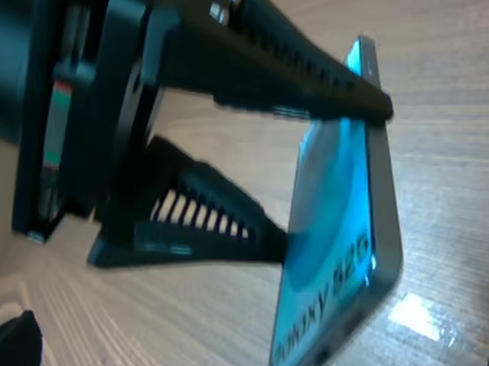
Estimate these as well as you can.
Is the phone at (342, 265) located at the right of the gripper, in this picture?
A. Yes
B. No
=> A. Yes
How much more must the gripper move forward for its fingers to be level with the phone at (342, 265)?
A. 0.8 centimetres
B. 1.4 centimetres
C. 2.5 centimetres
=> C. 2.5 centimetres
